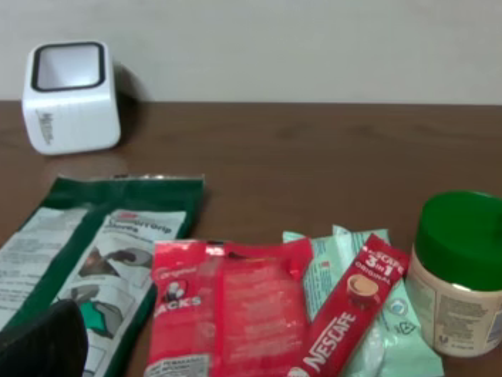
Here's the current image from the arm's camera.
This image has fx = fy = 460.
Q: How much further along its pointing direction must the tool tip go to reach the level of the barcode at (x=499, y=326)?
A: 13.8 cm.
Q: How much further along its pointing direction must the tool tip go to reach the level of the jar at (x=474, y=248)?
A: 13.6 cm.
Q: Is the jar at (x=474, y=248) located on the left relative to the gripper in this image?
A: Nope.
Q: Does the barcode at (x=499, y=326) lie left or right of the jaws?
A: Right.
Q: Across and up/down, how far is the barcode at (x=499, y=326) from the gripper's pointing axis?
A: 11.2 cm right, then 12.6 cm down.
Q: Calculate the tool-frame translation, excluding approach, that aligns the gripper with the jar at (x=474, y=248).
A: 8.7 cm right, then 6.9 cm down.
